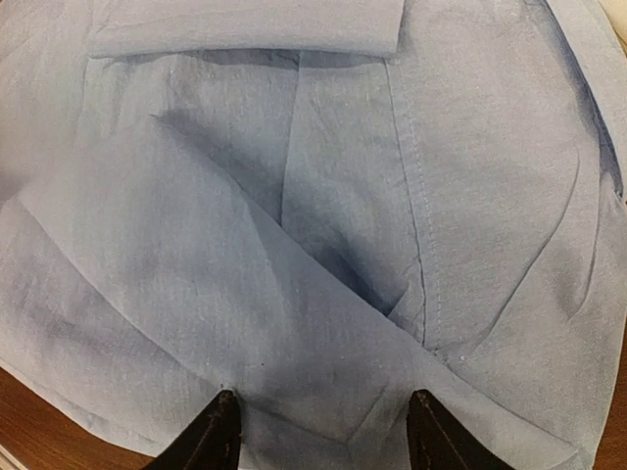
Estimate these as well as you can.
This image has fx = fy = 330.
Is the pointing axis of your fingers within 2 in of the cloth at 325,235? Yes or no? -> yes
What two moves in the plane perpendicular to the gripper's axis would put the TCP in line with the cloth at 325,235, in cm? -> right 0.1 cm, up 3.4 cm
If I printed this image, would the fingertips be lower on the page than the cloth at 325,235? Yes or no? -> yes
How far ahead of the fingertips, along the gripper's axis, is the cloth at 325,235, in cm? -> 5.6 cm
